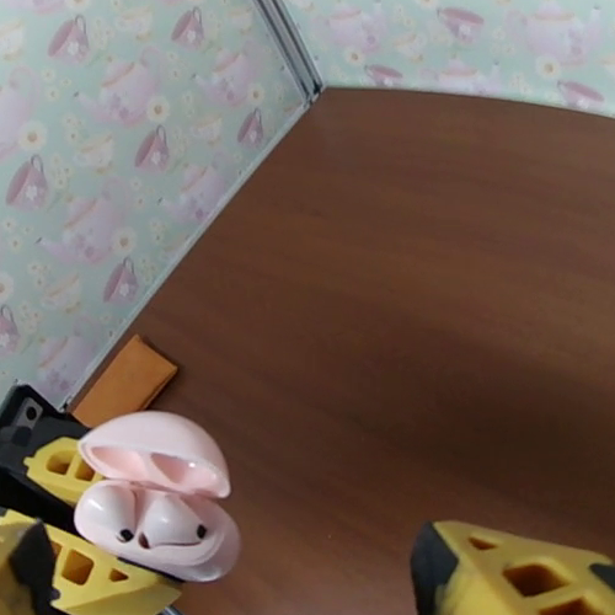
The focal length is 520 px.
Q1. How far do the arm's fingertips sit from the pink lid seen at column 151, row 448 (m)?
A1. 0.046m

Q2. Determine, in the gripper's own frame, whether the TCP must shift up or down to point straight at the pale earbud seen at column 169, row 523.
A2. Down

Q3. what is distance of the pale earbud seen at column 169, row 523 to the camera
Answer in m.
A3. 0.122m

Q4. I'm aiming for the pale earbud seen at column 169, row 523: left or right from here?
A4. Left

